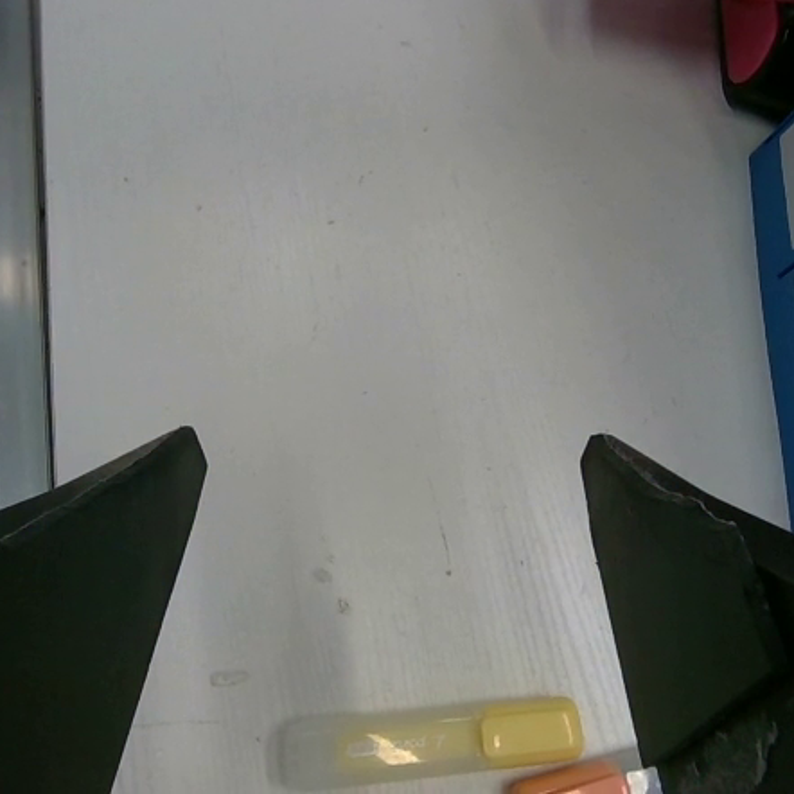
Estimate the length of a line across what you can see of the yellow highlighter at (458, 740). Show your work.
Real span ~ 11.9 cm
Edges: (280, 756), (581, 729)
Span in pixels = sqrt((581 - 280)**2 + (756 - 729)**2) = 302 px
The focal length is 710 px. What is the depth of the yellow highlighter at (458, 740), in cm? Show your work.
Distance from the camera = focal length * real span / span in pixels = 710 * 11.9 / 302 = 28.0 cm
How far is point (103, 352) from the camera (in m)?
0.309
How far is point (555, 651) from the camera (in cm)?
30.5
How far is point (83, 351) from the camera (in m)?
0.307
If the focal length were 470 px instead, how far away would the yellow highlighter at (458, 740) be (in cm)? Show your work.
Distance from the camera = focal length * real span / span in pixels = 470 * 11.9 / 302 = 18.5 cm
